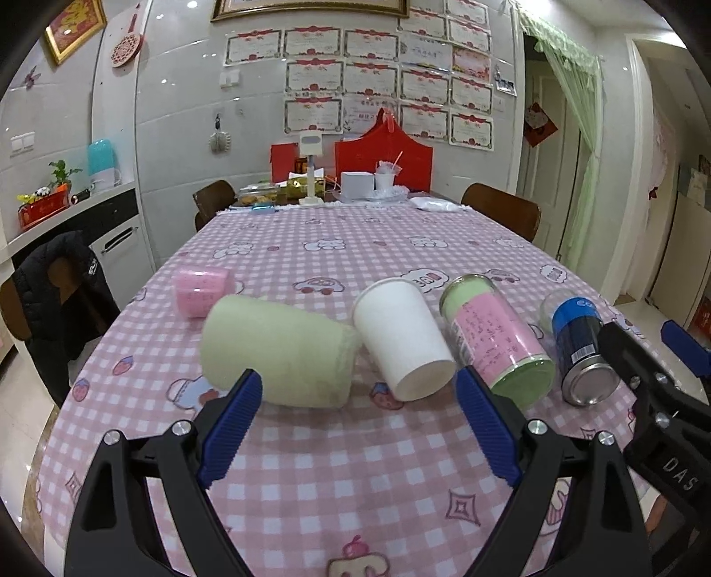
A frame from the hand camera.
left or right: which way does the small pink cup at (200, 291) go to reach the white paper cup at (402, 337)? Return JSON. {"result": "right"}
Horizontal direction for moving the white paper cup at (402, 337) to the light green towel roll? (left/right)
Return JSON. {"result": "left"}
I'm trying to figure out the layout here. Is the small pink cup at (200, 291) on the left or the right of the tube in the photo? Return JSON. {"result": "left"}
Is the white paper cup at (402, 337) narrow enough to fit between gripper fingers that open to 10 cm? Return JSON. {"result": true}
